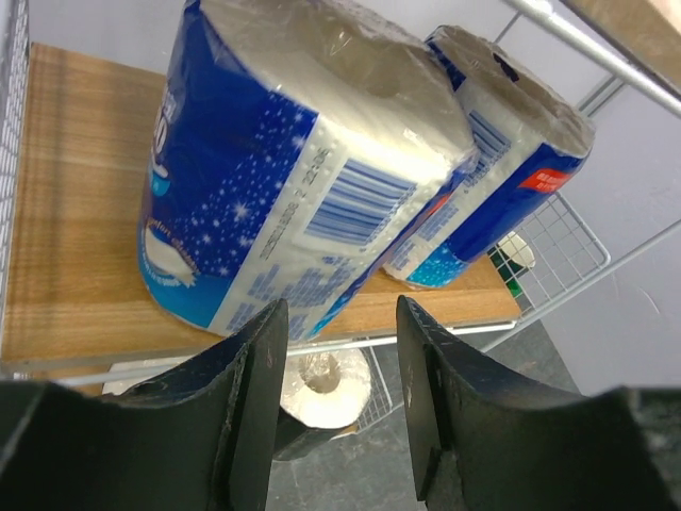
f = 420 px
The camera sees pixel (557,264) at a depth of 82 centimeters.
The estimated depth of the dark roll near (325,389) from the camera is 34 centimeters.
Of pixel (531,129) and pixel (355,19), the one with the larger depth is pixel (531,129).
Checking pixel (486,75) against pixel (190,398), the one with less depth is pixel (190,398).
Pixel (336,113) lies at roughly 10 centimeters from the camera.
The camera is separated from pixel (18,246) by 15 centimeters.
